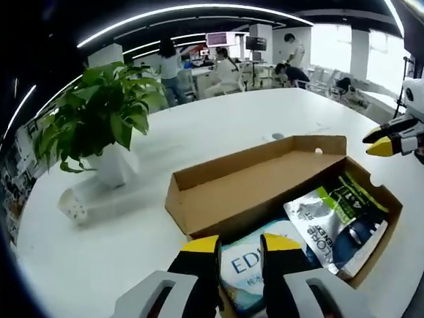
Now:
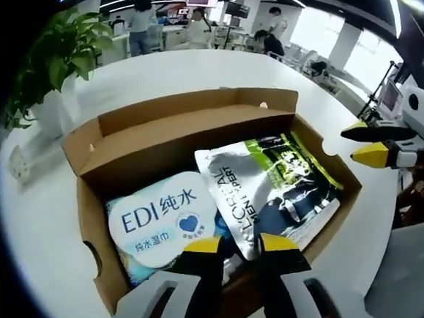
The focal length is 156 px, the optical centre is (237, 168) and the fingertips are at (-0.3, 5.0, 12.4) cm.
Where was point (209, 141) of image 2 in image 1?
[291, 194]
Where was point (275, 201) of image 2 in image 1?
[344, 232]
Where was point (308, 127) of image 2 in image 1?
[358, 166]
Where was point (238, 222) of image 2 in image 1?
[322, 251]
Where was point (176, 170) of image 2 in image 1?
[266, 219]
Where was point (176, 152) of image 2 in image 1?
[269, 206]
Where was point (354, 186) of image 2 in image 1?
[396, 207]
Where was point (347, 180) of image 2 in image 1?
[391, 204]
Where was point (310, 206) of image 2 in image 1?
[366, 231]
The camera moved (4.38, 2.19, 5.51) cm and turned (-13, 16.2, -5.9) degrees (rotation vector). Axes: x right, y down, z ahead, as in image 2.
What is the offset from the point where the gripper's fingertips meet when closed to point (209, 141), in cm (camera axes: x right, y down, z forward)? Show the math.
Match in image 1: (291, 194)
Lens distortion: too large to triangulate
Depth ≈ 16.3 cm
Right of the camera = (x − centre x) × depth ÷ focal length = (209 − 237) × 16.3 ÷ 156 = -2.9 cm
Down from the camera = (y − centre y) × depth ÷ focal length = (141 − 168) × 16.3 ÷ 156 = -2.8 cm
Offset = (right, down, depth) − fingertips = (-2.9, -2.8, 16.3) − (-0.3, 5.0, 12.4) = (-2.6, -7.8, 3.9) cm
Between the fingers? no
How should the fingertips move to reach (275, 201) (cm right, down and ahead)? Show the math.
Match in image 1: (344, 232)
Lens distortion: too large to triangulate
Depth ≈ 14.8 cm
Right of the camera ≈ 3.8 cm
Down from the camera ≈ 3.3 cm
Offset = (right, down, depth) − fingertips = (3.8, 3.3, 14.8) − (-0.3, 5.0, 12.4) = (4.1, -1.7, 2.4) cm
Between the fingers? no
